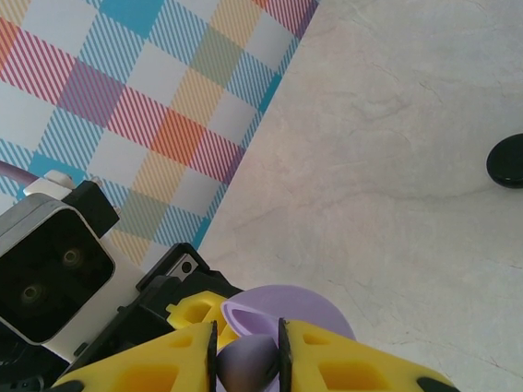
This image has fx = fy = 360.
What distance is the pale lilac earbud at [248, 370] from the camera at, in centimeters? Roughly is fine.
About 8 cm
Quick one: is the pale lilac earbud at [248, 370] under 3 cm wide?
Yes
